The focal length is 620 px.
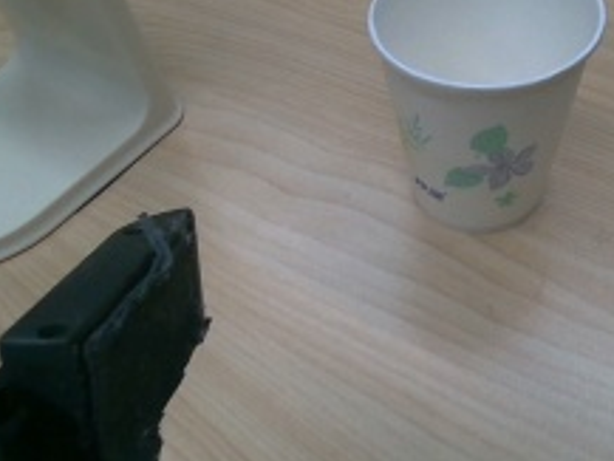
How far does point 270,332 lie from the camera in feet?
0.71

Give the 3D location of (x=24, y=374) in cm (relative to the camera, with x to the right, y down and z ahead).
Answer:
(-2.9, 1.5, 6.8)

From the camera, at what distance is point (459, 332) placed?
20.5 centimetres

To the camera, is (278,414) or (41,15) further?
(41,15)

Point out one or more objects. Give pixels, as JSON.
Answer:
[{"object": "white paper cup", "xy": [488, 86]}]

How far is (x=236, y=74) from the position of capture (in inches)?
11.84

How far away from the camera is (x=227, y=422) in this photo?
0.662 ft

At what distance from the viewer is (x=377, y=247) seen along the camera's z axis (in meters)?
0.23

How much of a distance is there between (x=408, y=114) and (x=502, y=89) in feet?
0.12

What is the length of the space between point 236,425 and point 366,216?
89 millimetres

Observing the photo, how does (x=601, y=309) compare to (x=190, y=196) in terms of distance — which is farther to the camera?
(x=190, y=196)

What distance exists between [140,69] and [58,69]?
5.2 cm

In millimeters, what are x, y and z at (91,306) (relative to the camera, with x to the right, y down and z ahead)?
(-24, 8, 72)

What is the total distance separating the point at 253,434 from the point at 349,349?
1.58 inches

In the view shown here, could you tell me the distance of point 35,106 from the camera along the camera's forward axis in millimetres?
295

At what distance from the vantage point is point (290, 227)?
0.24m

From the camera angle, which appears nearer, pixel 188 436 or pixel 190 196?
pixel 188 436

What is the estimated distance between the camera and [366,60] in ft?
0.96
